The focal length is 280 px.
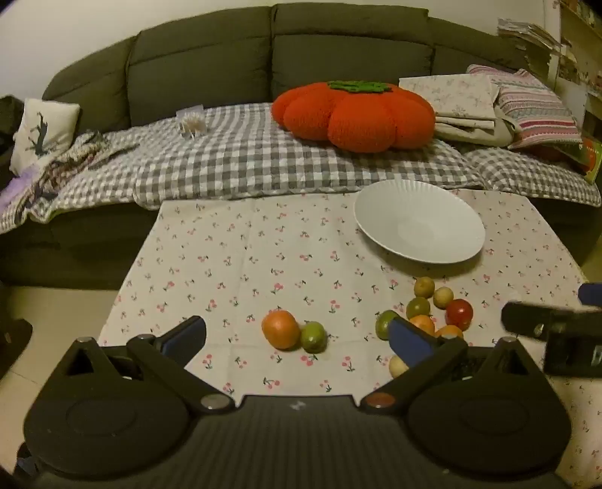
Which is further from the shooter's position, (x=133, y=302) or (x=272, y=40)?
(x=272, y=40)

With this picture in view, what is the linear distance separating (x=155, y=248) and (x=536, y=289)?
2.043 feet

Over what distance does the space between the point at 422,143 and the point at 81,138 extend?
1.08m

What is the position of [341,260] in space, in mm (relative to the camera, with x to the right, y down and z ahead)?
(60, 9, 381)

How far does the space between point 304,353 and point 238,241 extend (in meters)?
0.21

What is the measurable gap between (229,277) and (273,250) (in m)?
0.08

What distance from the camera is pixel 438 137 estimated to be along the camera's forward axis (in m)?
0.64

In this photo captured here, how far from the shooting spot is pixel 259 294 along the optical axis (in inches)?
13.86

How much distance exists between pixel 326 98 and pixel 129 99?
0.86m

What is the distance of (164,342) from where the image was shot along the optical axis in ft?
0.33

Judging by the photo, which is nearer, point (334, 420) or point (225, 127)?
point (334, 420)

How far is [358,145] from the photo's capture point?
477 millimetres

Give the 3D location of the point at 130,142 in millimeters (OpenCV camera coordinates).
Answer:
(-532, -353, 728)

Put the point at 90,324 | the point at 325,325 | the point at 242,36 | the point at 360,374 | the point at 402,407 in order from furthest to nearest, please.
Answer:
the point at 242,36 → the point at 90,324 → the point at 325,325 → the point at 360,374 → the point at 402,407

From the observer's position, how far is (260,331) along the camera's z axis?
313 millimetres

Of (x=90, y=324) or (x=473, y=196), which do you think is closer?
(x=473, y=196)

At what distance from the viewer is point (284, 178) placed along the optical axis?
0.50 meters

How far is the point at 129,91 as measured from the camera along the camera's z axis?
827mm

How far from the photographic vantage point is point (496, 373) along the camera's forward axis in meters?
0.06

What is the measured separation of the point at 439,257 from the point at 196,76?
96.3 centimetres

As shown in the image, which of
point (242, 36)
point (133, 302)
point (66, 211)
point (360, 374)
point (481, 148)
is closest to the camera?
point (360, 374)

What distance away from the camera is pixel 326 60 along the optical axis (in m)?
0.80

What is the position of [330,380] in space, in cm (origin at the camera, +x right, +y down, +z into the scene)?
(3.4, 13.0, 26.6)
